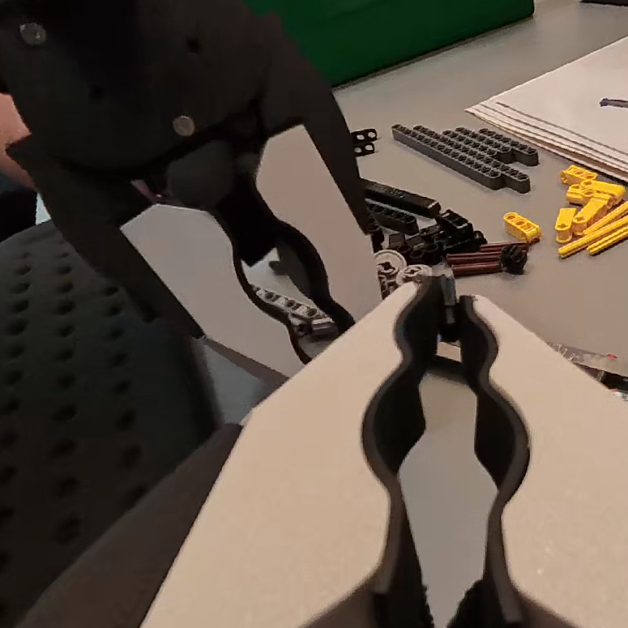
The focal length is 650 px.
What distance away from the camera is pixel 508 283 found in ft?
0.968

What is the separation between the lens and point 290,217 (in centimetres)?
22.1

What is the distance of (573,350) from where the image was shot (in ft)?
0.782

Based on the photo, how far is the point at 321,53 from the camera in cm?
55.3

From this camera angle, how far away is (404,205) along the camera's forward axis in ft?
1.223

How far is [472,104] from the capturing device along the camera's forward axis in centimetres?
46.7

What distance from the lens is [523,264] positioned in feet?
0.970

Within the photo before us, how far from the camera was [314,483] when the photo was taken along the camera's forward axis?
0.086m

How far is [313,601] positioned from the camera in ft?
0.228
